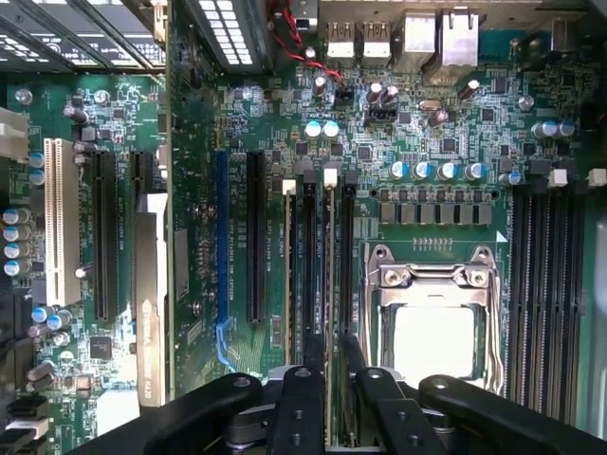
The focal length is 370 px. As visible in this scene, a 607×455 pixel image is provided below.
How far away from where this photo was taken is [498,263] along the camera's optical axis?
204 millimetres

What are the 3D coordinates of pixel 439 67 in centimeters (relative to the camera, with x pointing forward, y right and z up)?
(17.6, 6.5, 7.8)

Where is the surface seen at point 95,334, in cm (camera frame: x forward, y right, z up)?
(20.5, -11.5, -5.7)

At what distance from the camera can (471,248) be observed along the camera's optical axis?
0.667 ft

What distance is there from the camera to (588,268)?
0.204m

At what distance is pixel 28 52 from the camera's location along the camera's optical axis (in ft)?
0.576

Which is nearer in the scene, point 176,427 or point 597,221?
point 176,427

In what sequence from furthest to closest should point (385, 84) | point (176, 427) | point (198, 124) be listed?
point (385, 84), point (198, 124), point (176, 427)

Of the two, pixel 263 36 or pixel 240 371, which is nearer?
pixel 263 36

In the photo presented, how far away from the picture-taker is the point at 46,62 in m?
0.186

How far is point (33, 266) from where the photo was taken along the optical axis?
0.202m

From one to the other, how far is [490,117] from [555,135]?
3.5cm

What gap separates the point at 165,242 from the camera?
13.4 centimetres

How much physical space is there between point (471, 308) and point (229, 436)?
6.04 inches

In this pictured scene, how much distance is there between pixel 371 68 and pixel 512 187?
0.327 feet

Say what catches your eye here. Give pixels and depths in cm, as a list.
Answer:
- white latch [331,176]: 18.3 cm
- silver processor socket [433,332]: 19.9 cm

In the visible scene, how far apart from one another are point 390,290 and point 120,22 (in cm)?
17.4

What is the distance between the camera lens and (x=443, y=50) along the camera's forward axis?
0.558 ft
